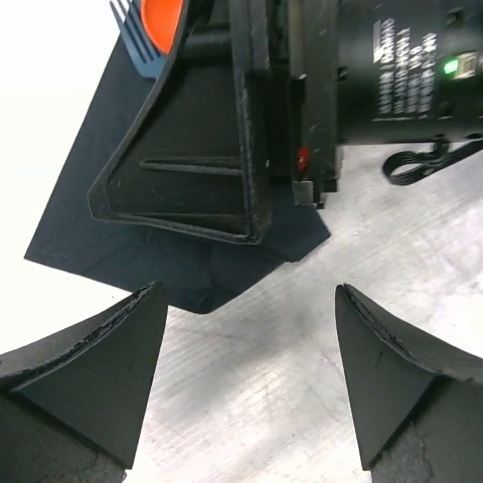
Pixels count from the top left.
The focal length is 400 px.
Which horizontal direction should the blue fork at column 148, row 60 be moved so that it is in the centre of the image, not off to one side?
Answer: Right
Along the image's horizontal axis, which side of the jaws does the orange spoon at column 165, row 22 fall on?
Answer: Left
